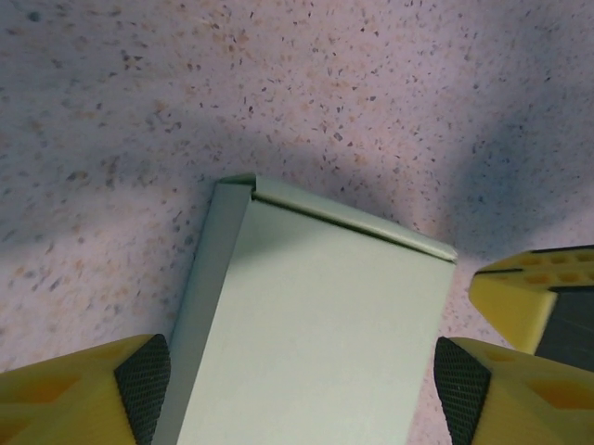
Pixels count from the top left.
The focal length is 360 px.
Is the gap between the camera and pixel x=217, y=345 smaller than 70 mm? No.
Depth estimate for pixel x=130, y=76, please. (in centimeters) About 13.0 cm.
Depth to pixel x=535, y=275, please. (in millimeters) About 169 mm.
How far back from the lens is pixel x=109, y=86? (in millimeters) About 127 mm.
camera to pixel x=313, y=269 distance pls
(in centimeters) About 13.0 cm.
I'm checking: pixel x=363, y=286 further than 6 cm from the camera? Yes.
